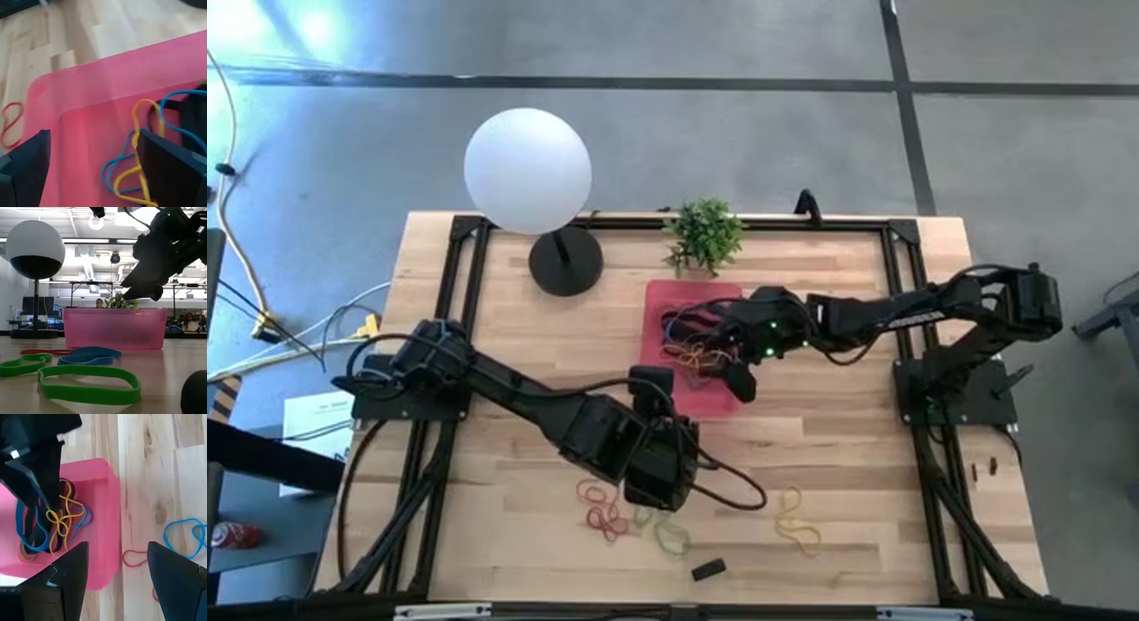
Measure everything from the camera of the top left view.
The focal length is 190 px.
### From the camera's viewpoint, is the spot at pixel column 87, row 8 closer in than the spot at pixel column 10, row 143?
No

### Next: the spot at pixel column 48, row 106 or the spot at pixel column 72, row 41, which is closer to the camera? Tell me briefly.
the spot at pixel column 48, row 106

### how far away is the bin located at column 81, row 143 from the camera in this shot
Tell me briefly.
It's about 9.0 inches away.

### How far does the camera sit from the spot at pixel column 138, row 110? Tell me briefly.
About 9.5 inches.

### Checking: how far is the spot at pixel column 146, row 65 from my camera right now? Tell me briefly.
The depth is 8.9 inches.

### Has the spot at pixel column 202, row 157 got more than 6 inches of space between it and the camera?
No

### what is distance between the spot at pixel column 10, row 143 and the bin located at column 81, row 143
Tell me briefly.
That's roughly 4.1 inches.

